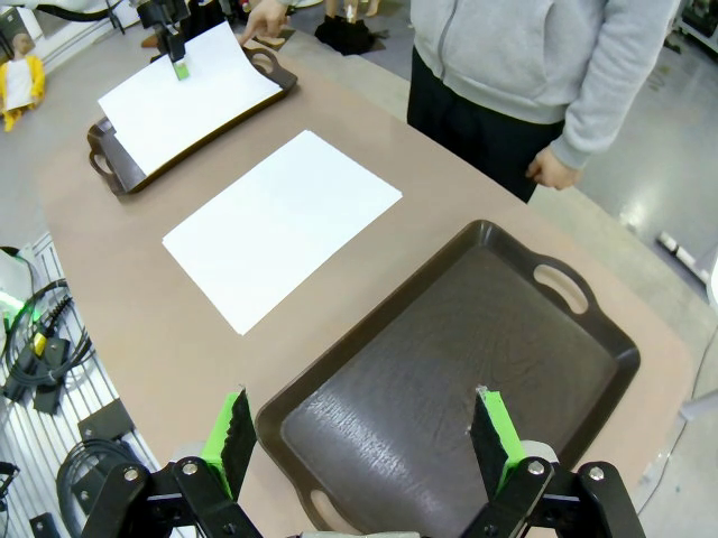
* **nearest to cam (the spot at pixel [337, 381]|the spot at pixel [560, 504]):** The spot at pixel [560, 504]
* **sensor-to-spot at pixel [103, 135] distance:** 69cm
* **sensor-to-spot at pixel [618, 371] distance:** 42cm
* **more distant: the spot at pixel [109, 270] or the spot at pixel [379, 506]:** The spot at pixel [109, 270]
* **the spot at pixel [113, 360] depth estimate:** 47cm
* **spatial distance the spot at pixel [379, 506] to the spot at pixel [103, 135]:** 83cm
